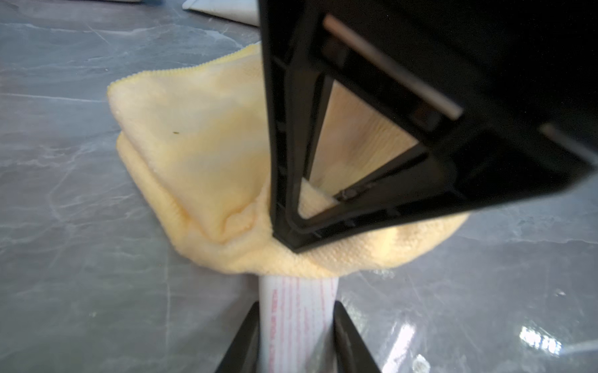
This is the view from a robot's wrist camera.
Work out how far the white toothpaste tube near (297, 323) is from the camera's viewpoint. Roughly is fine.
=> 87 mm
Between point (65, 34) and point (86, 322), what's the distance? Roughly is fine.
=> 202 mm
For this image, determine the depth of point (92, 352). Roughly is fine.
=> 84 mm
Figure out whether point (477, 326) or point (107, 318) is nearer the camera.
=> point (107, 318)
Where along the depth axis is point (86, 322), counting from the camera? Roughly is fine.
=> 88 mm
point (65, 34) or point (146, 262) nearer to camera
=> point (146, 262)
